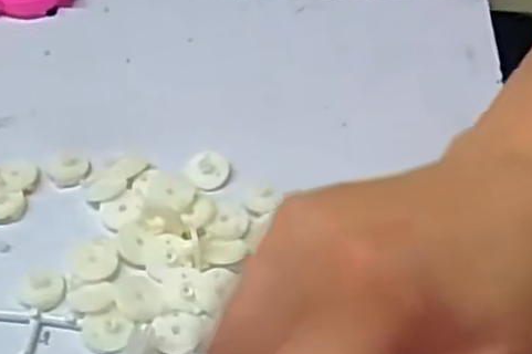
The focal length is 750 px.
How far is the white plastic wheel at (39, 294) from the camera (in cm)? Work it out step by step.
Endpoints: (18, 291), (66, 291)
Actual size ≈ 2.2 cm
Apparent size = 66 − 18 = 48 px
Depth = focal length × actual size ÷ apparent size = 750 × 2.2 ÷ 48 = 34.4 cm
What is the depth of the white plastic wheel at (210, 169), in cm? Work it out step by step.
Endpoints: (184, 170), (232, 170)
Actual size ≈ 2.5 cm
Apparent size = 232 − 184 = 48 px
Depth = focal length × actual size ÷ apparent size = 750 × 2.5 ÷ 48 = 39.1 cm
